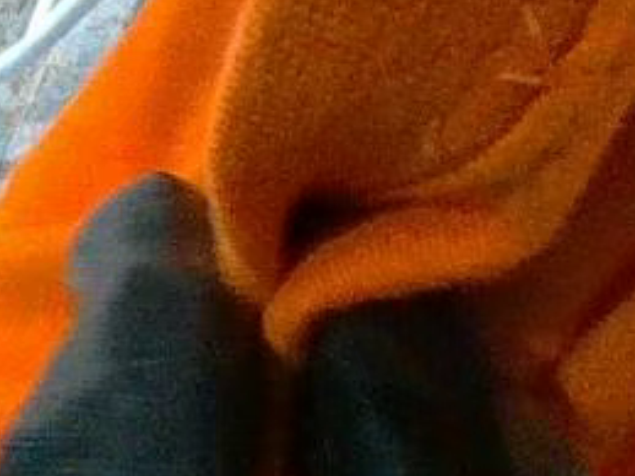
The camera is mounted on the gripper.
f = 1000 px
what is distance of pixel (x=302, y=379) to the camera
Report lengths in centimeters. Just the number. 6.8
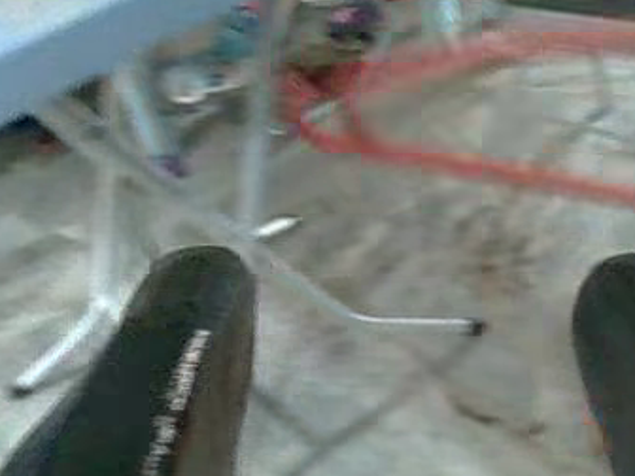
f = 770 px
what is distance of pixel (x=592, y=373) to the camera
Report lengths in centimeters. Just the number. 9.8
